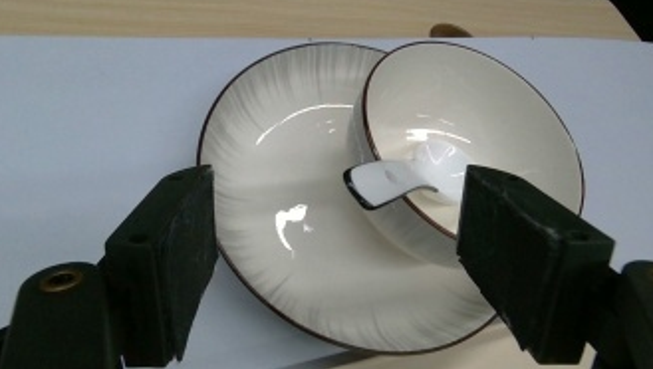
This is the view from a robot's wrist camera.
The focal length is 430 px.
What's the depth of the spot at (370,14) in this frame (centimeters)? Use a full sentence.
Seen from the camera, the spot at (370,14) lies at a depth of 37.1 centimetres.
From this vantage point, how far off is the spot at (636,62) (centimeters)? Use a full sentence.
From where the picture was taken, the spot at (636,62) is about 41.0 centimetres away.
Is the separation between the spot at (169,66) and the camera under 10 centimetres?
no
Which has the larger depth value, the spot at (366,356) or the spot at (405,4)? Use a full sentence.
Ranking the spot at (366,356) and the spot at (405,4) by depth, the farther comes out as the spot at (405,4).
Estimate the distance from the camera to the spot at (646,300). I need it in centimeters. Use a full sentence.
In camera coordinates, the spot at (646,300) has a depth of 6.4 centimetres.
Estimate the distance from the camera to the spot at (338,36). I need it in centimeters. Use a full sentence.
The range from the camera to the spot at (338,36) is 34.8 centimetres.
